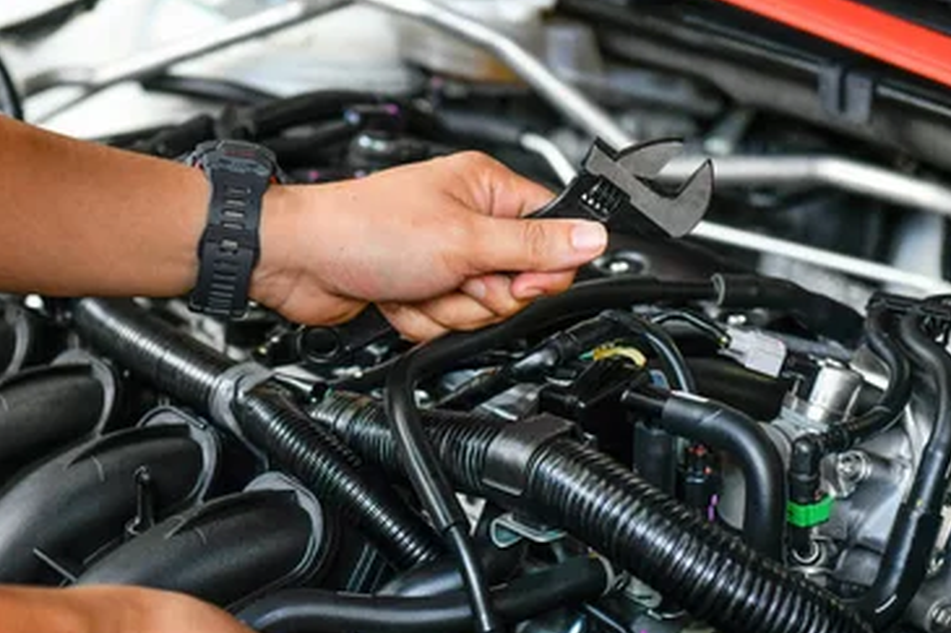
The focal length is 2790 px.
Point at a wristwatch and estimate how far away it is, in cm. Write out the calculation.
Position in the image: (230, 222)
Endpoints: (220, 316), (238, 141)
Apparent span = √((238 − 220)² + (316 − 141)²) = 176 px
Real span ≈ 7.2 cm
Distance from the camera = focal length × real span ÷ apparent span = 2790 × 7.2 ÷ 176 = 114.1 cm
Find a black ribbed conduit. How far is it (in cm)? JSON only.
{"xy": [642, 540], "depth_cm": 101.6}
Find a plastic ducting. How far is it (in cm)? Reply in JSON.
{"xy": [87, 504], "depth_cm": 117.4}
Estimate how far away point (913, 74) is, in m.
1.314
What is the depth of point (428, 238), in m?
1.144
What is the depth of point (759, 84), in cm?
143.1
